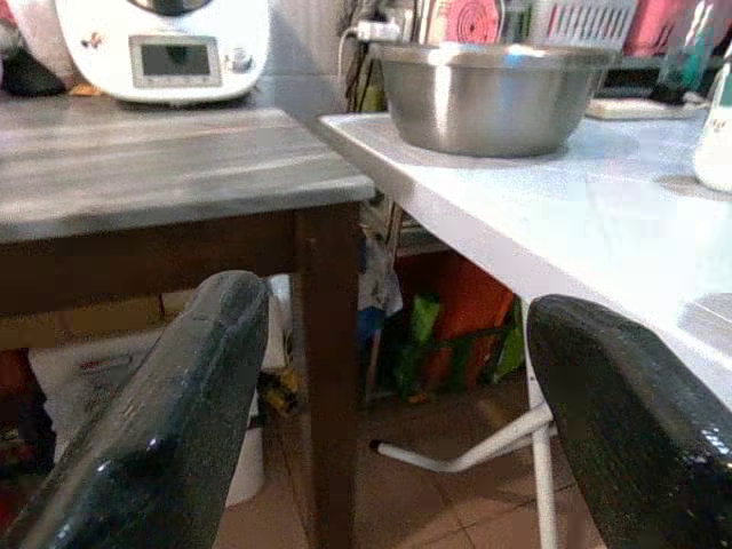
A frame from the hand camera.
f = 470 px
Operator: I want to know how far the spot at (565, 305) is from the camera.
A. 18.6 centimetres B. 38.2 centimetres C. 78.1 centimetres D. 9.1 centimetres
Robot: D.
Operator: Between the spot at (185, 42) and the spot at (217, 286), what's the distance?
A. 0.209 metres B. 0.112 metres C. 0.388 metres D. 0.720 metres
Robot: D.
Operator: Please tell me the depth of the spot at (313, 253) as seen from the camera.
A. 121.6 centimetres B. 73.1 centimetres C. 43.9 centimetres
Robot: C.
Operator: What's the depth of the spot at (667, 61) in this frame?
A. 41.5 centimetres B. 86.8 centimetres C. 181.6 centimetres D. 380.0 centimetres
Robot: B.
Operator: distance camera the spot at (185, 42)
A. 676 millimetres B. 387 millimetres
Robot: A.
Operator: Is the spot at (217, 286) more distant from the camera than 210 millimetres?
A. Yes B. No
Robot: B.
